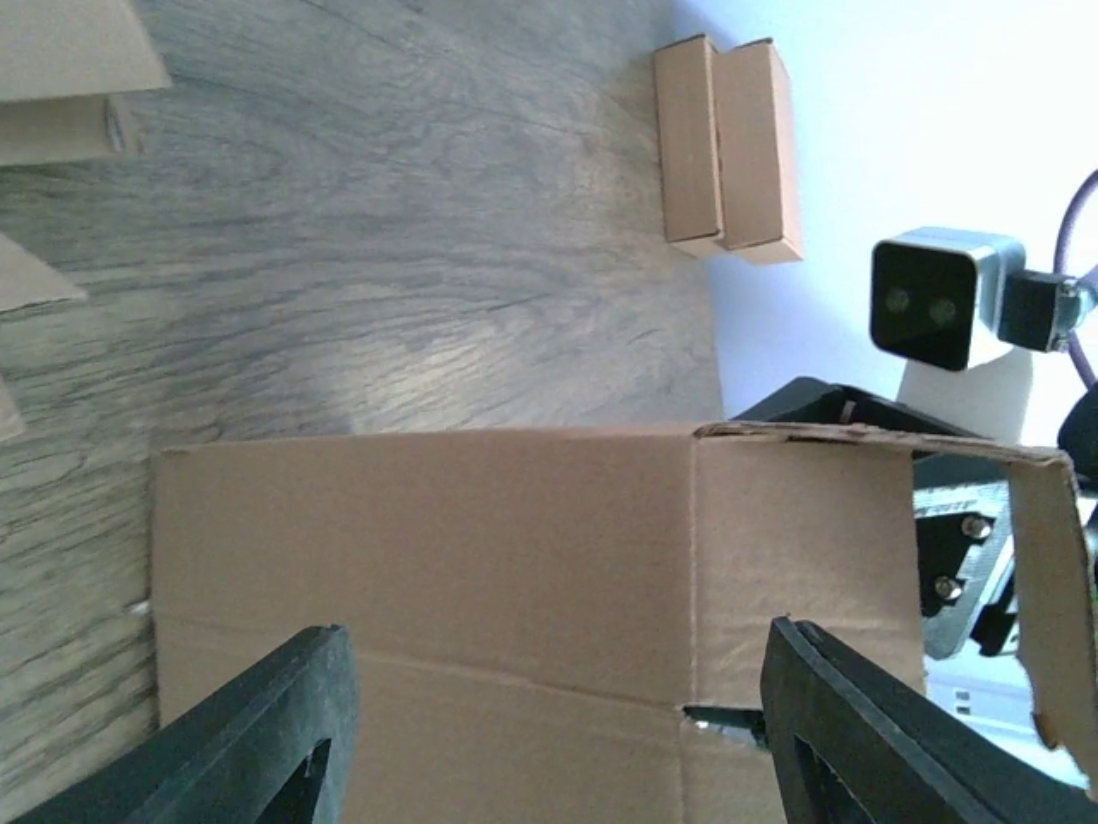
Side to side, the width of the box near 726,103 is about 128 millimetres.
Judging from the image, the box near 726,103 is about 180 millimetres long.
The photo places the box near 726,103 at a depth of 610 millimetres.
